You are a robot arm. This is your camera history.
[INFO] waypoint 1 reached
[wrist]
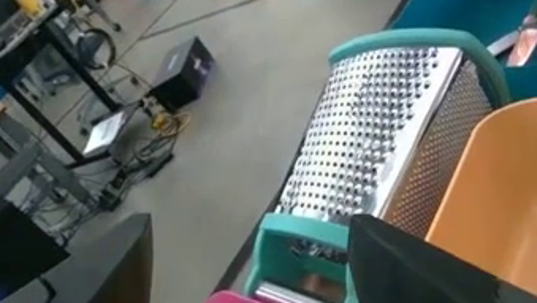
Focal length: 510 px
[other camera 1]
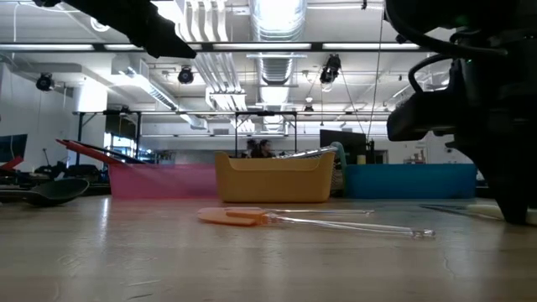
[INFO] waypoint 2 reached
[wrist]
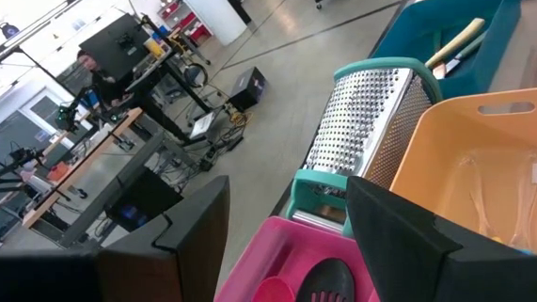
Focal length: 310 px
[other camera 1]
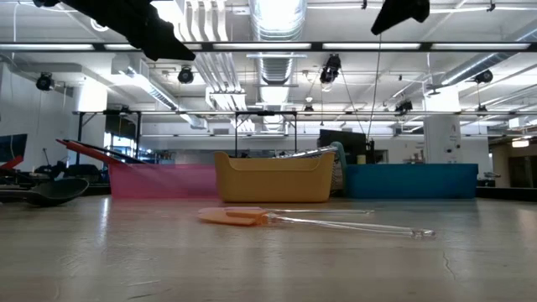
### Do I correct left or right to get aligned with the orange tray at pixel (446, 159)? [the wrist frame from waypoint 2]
right

